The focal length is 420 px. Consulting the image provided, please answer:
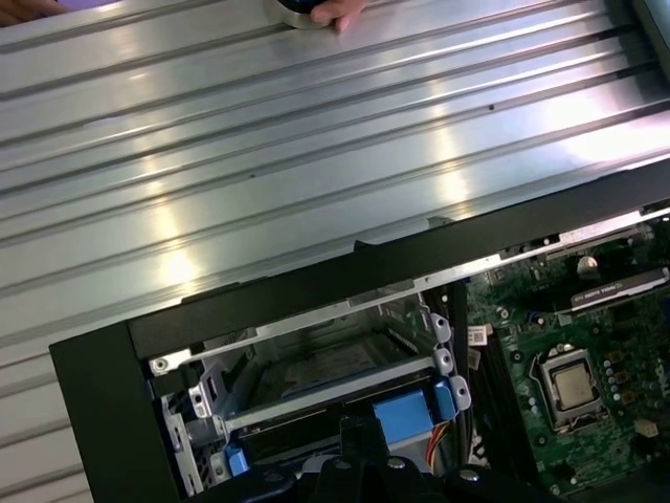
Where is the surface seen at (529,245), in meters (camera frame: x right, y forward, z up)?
(0.094, 0.201, 0.005)

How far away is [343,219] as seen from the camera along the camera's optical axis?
367 mm

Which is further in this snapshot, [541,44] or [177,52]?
[541,44]

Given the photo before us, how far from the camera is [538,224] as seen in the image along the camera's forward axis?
19.4 centimetres

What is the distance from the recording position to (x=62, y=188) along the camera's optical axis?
13.79 inches

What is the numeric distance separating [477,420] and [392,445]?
171 mm

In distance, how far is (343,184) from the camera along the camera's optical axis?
1.208 ft

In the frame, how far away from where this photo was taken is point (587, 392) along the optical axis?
0.35m

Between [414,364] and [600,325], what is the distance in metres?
0.25

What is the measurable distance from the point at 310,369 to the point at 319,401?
3.15 inches

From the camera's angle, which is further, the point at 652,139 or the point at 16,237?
the point at 652,139

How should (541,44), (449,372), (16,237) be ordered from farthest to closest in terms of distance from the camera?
(541,44), (16,237), (449,372)

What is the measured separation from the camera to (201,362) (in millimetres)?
198

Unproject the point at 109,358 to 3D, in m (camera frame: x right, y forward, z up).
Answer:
(-0.099, 0.180, -0.045)

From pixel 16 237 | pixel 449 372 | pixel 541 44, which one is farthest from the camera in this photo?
pixel 541 44

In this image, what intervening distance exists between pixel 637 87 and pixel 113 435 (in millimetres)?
501

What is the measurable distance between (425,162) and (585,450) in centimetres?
28.8

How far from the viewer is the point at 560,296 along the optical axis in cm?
30.0

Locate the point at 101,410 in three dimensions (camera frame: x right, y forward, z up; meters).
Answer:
(-0.103, 0.180, -0.067)

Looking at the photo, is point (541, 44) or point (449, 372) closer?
point (449, 372)

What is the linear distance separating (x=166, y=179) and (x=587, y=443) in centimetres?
43.2

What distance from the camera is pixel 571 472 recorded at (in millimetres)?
353

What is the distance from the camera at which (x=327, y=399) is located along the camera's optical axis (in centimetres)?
20.6
